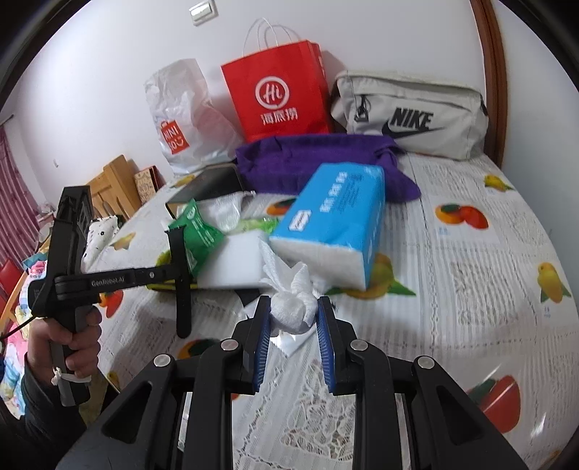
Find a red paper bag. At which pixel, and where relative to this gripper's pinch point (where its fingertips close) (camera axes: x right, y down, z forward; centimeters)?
[278, 97], offset (-3.8, -39.0, 31.5)

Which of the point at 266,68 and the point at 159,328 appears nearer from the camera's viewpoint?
the point at 159,328

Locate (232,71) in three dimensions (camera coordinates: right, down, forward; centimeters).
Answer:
(-15.5, -43.5, 41.1)

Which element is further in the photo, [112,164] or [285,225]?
[112,164]

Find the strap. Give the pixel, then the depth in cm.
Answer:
(181,285), 22.2 cm

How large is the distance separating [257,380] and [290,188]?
1.046 feet

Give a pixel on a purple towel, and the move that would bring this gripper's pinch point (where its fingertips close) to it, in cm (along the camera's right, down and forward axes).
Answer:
[315, 159], offset (4.2, -21.9, 31.3)

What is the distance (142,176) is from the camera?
82.2 centimetres

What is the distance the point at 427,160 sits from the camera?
1.214 ft

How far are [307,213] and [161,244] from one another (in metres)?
0.284

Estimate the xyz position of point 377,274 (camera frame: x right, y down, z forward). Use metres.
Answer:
(0.083, 0.028, 0.212)

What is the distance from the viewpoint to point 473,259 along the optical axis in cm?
18.9

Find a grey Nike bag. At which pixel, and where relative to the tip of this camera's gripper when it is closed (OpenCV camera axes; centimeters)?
(409, 115), offset (23.0, -29.9, 22.0)

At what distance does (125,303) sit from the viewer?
0.255 metres

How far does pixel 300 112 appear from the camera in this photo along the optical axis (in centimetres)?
46.4

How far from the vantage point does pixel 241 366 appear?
0.067 metres

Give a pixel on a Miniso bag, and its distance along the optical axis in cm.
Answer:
(180, 119), 44.2 cm

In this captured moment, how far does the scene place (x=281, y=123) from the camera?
0.496 meters

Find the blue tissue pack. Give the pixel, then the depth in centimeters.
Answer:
[336, 216], 19.8 centimeters

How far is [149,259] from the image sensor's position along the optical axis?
0.320 m

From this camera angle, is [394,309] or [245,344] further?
[394,309]

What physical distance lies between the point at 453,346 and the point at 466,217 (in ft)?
0.616

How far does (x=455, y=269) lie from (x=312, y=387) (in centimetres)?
18.1
